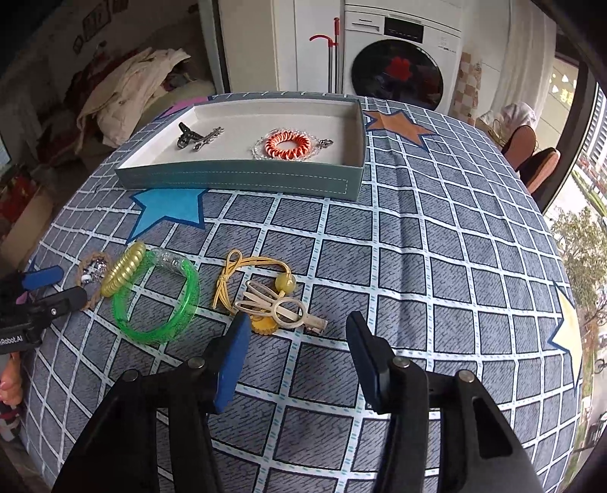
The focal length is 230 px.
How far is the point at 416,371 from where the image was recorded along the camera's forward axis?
6.8cm

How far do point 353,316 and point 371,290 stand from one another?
0.048 m

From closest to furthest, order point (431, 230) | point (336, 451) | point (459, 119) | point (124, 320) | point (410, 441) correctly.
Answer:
point (410, 441), point (336, 451), point (124, 320), point (431, 230), point (459, 119)

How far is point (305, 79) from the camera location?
3.459 ft

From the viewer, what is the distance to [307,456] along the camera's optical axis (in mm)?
93

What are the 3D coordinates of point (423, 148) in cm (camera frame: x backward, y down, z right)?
(-26.6, -15.6, 17.8)

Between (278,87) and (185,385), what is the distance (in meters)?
1.186

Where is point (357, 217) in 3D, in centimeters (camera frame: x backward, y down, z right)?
(-19.0, -3.5, 5.1)

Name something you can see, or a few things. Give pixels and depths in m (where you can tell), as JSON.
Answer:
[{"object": "gold coil tie", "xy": [123, 269]}, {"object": "cream hair clip", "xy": [280, 307], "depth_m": 0.138}, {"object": "bead", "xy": [286, 284], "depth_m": 0.146}, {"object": "washing machine", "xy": [401, 52]}, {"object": "green bangle", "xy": [159, 303]}, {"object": "teal box", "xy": [242, 182], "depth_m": 0.206}]

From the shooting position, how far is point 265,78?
0.844 m

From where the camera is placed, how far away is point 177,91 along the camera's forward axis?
2.585 ft

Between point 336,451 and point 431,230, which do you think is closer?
point 336,451

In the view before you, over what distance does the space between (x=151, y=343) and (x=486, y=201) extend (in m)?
0.359

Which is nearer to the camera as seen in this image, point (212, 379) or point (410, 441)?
point (410, 441)

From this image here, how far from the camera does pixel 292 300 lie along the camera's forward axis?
143 millimetres

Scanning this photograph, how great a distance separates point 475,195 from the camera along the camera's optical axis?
21.1cm

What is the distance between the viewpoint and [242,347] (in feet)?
0.321

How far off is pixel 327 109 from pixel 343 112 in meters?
0.026
